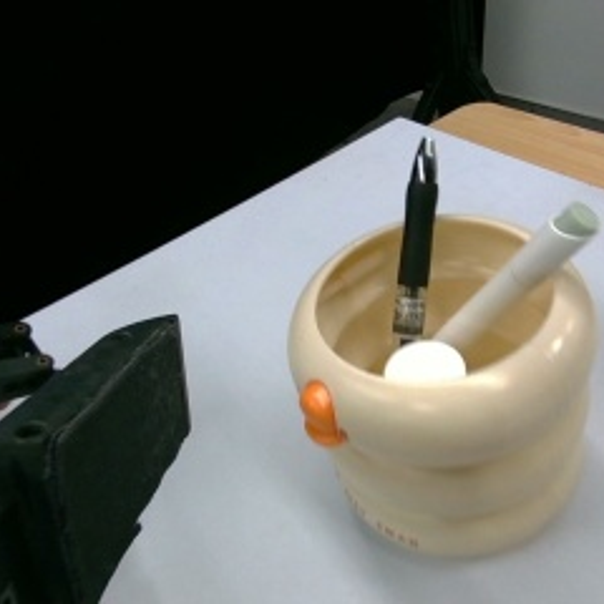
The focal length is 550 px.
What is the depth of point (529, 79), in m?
1.604
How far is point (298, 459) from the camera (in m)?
0.259
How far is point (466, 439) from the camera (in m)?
0.149
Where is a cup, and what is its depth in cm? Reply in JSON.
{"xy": [456, 451], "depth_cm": 15.1}
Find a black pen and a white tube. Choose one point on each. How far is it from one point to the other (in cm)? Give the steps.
Black pen: pixel (421, 192), depth ≈ 18.9 cm
White tube: pixel (567, 232), depth ≈ 15.2 cm
Gap in the image plane ≈ 4.2 cm
Depth gap = 18.9 - 15.2 = 3.7 cm
Total distance = √(gap in the image plane² + depth gap²) = √(4.2² + 3.7²) = 5.6 cm
